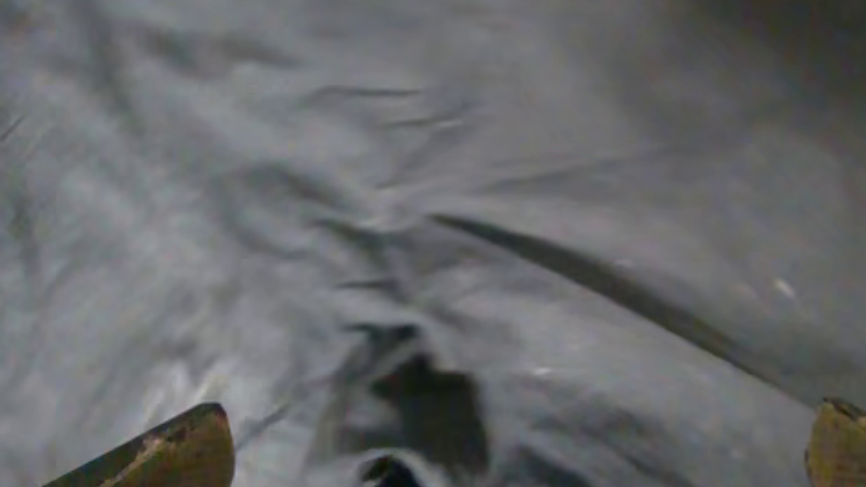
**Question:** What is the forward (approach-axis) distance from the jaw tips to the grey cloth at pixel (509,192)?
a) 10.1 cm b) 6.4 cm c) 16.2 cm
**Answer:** c)

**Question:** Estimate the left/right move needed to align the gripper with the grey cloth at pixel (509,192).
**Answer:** left: 0.3 cm

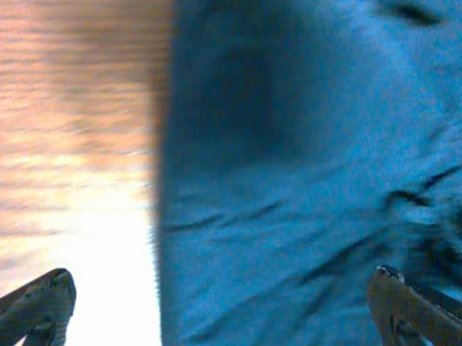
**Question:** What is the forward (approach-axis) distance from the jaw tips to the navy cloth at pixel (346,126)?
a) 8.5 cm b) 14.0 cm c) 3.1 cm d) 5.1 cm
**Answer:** b)

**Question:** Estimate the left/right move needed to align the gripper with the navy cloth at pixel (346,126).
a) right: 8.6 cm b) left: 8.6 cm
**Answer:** a)

